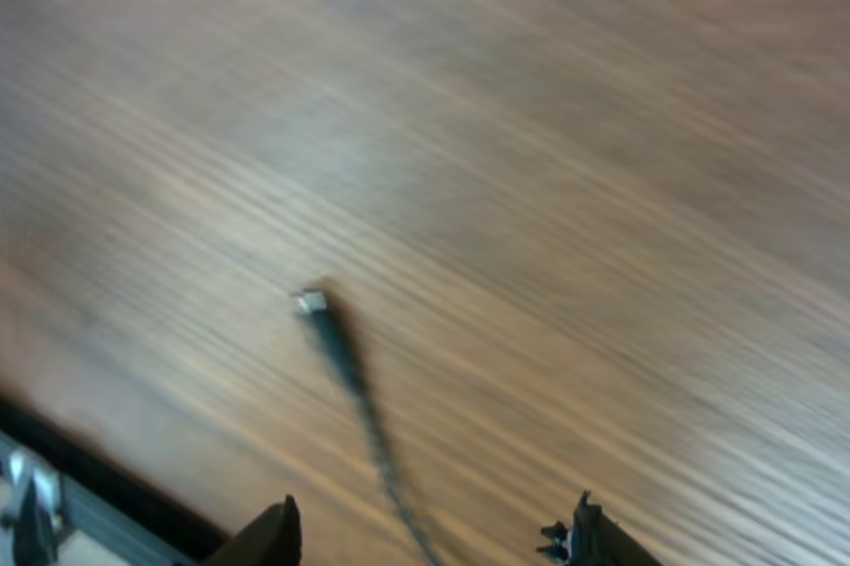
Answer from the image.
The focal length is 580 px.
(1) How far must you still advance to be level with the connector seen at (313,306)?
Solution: 96 mm forward.
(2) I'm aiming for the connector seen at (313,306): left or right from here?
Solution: My answer: left.
